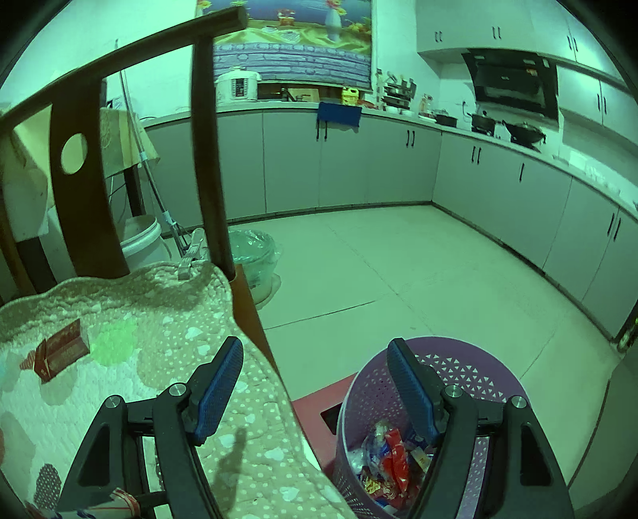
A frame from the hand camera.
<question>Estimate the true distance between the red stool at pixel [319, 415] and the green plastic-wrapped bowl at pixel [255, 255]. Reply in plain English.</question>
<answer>Straight line: 56.4 cm.</answer>
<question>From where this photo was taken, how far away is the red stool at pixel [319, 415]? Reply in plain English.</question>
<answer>Depth: 41.0 cm.</answer>
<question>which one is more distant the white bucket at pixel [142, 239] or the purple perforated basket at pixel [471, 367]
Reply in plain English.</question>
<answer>The farther one is the white bucket.</answer>
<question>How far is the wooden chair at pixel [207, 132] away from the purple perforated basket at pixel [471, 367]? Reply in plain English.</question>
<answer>Best guess: 40.6 cm.</answer>
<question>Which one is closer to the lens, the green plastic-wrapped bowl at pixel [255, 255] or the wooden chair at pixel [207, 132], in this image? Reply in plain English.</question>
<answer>It looks like the wooden chair is nearer.</answer>
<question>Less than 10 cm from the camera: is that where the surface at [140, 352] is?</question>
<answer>nope</answer>
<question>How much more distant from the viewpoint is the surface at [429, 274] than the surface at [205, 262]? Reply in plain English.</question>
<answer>The surface at [429, 274] is 78.7 cm farther back.</answer>
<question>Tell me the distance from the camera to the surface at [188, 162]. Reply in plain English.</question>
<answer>Roughly 116.4 cm from the viewpoint.</answer>
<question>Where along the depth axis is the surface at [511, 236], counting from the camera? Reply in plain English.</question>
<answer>It's roughly 130.0 cm from the lens.</answer>
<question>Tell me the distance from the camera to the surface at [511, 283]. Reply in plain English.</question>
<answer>Roughly 104.2 cm from the viewpoint.</answer>
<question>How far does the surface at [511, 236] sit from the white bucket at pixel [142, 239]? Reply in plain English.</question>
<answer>approx 206.9 cm</answer>
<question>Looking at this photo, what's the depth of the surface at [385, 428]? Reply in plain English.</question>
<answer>Roughly 28.7 cm.</answer>
